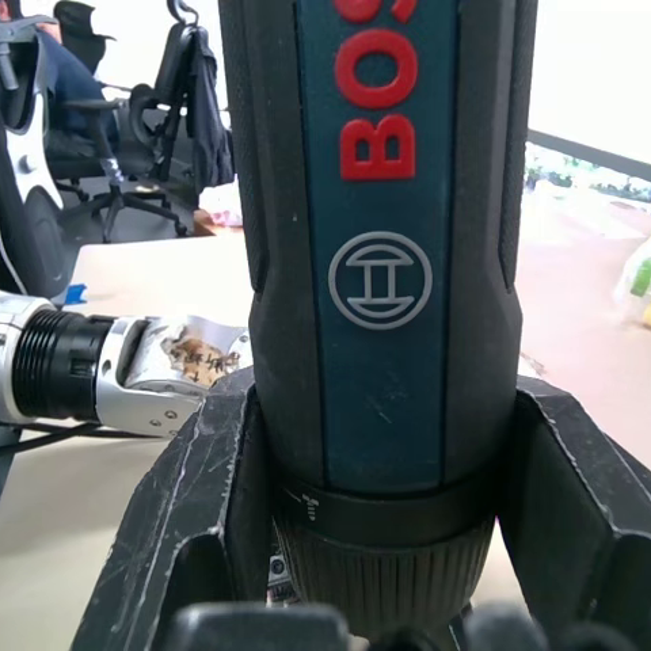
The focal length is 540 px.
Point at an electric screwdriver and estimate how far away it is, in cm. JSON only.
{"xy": [381, 111], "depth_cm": 5.7}
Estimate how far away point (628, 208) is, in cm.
85.2
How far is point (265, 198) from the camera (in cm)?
6.2
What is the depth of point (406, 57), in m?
0.055
